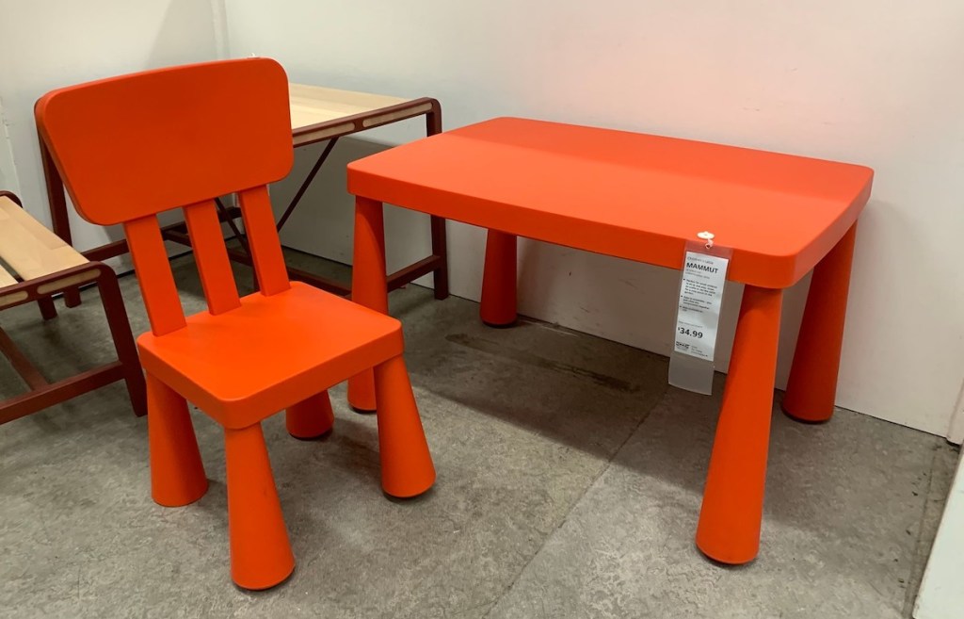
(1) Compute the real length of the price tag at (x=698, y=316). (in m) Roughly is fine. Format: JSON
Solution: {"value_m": 0.2}
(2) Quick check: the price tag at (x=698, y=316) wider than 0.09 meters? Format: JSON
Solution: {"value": false}
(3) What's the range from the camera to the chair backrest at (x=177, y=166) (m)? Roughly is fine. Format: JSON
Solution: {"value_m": 1.8}
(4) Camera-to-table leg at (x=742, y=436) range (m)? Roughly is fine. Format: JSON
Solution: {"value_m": 1.7}
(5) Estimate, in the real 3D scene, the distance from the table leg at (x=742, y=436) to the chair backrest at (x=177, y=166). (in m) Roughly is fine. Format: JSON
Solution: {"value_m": 0.9}
